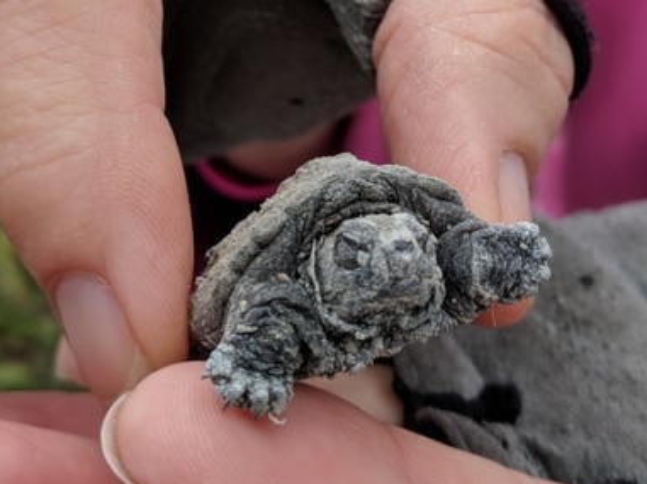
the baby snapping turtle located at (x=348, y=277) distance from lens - 15.1 cm
